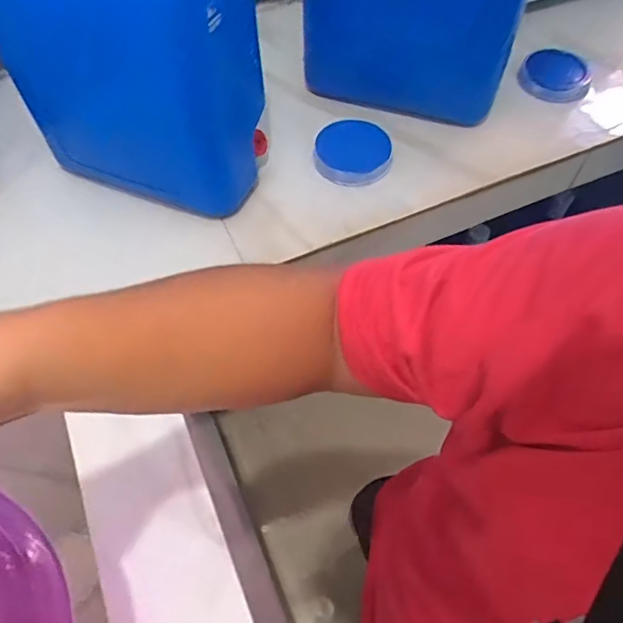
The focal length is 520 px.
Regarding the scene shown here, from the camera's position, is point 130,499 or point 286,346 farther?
point 130,499

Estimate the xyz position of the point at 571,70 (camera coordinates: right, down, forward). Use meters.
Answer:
(0.450, -0.418, 0.908)

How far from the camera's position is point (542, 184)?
2.888 feet

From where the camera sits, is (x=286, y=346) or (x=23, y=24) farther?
(x=23, y=24)

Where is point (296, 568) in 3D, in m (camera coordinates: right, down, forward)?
(-0.039, 0.658, 1.340)

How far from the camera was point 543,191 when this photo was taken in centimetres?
89.6

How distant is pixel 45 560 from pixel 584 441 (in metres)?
0.35

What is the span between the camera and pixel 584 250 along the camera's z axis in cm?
24.9

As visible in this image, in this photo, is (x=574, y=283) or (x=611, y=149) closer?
(x=574, y=283)

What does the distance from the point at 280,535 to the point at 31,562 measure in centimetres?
107.8

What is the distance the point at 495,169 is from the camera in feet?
3.30

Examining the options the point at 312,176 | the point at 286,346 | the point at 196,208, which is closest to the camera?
the point at 286,346

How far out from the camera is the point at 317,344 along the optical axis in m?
0.33

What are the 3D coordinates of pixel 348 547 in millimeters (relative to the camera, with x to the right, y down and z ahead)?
(97, 615, 1364)

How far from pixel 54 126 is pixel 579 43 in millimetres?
1060

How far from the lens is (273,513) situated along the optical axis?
134.4 centimetres

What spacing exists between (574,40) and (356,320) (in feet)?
3.62

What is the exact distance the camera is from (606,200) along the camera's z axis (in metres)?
1.01

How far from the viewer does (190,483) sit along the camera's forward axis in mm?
585

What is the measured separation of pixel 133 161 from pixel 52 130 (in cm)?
11.9

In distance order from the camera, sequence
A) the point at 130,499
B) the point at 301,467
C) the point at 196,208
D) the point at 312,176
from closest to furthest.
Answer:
the point at 130,499 → the point at 196,208 → the point at 312,176 → the point at 301,467

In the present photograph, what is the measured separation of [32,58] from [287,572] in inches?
48.47

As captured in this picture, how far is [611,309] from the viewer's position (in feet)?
0.74
